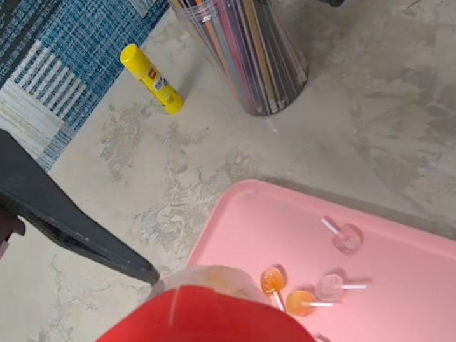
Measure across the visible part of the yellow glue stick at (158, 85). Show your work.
True size ≈ 9.8 cm
Opposite edges: (124, 49), (180, 108)
Size in the image = √((180 − 124)² + (108 − 49)²) = 81 px
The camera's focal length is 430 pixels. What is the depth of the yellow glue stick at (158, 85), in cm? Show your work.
Distance from the camera = focal length × true size ÷ size in the image = 430 × 9.8 ÷ 81 = 52.0 cm
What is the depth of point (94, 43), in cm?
69.9
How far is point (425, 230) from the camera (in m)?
0.343
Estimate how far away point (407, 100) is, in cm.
39.4
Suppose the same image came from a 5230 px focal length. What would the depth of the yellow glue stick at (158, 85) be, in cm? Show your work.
Distance from the camera = focal length × true size ÷ size in the image = 5230 × 9.8 ÷ 81 = 632.8 cm
